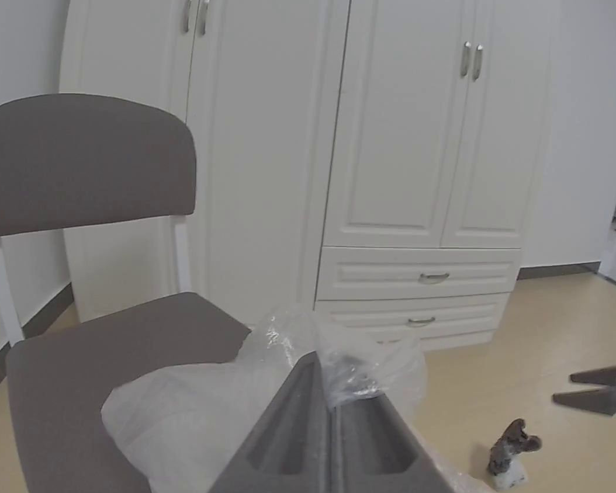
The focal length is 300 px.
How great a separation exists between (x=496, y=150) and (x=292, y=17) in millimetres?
748

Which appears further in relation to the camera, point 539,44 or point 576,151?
point 576,151

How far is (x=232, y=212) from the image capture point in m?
0.83

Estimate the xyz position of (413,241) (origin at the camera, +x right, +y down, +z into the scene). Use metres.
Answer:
(0.333, -0.011, 0.929)

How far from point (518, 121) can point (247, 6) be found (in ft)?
2.99

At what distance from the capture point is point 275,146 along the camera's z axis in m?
0.77

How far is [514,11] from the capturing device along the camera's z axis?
2.170 feet

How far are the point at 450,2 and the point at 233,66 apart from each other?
0.66m

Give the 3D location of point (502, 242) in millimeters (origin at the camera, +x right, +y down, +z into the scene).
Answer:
(706, 3, 978)

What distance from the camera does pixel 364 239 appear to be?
90.4 cm

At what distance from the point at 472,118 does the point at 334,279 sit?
0.66 meters

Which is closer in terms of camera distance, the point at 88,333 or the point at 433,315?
the point at 88,333

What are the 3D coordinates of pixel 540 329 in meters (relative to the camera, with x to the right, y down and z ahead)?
(1.129, 0.446, 1.244)

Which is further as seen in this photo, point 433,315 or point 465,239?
point 433,315

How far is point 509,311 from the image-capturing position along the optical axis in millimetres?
1398

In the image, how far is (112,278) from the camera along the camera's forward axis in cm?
85.6

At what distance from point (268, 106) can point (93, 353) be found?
2.165 feet

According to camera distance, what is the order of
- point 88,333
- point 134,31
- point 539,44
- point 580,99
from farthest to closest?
point 580,99, point 539,44, point 134,31, point 88,333

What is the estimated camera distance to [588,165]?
150.8 cm

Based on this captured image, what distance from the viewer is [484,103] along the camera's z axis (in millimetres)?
778

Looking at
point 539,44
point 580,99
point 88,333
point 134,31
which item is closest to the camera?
point 88,333

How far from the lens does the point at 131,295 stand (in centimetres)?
88.6

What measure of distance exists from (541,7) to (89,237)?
1659 millimetres
